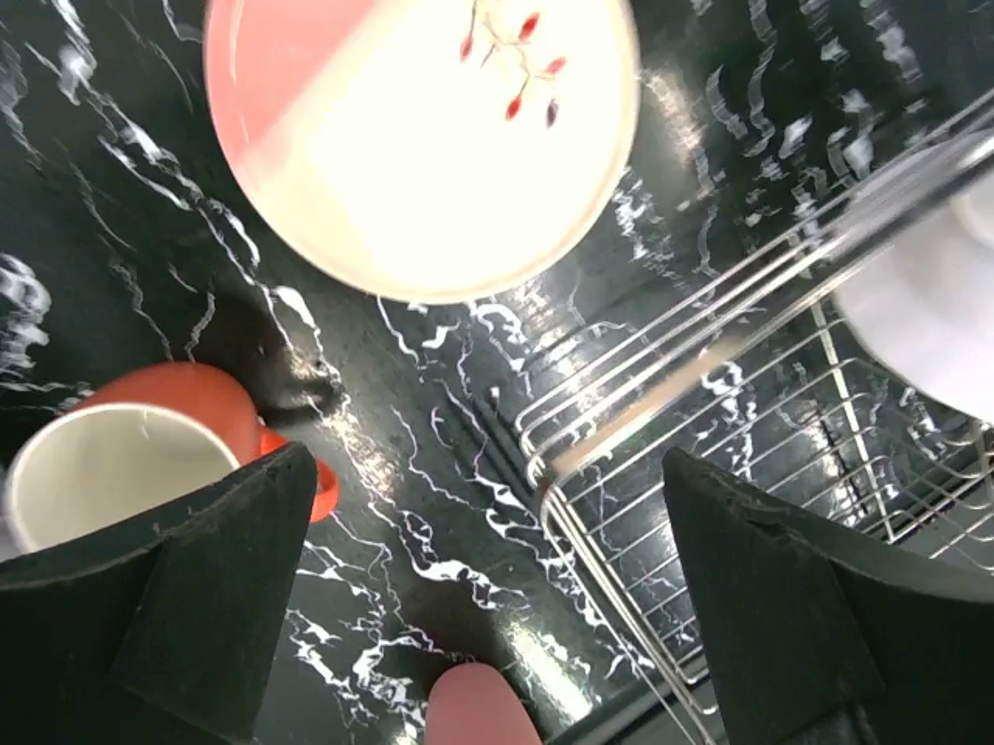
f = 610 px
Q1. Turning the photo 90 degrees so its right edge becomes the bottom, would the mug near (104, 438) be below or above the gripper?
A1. Above

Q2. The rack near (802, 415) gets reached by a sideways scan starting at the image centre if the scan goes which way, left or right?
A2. Right

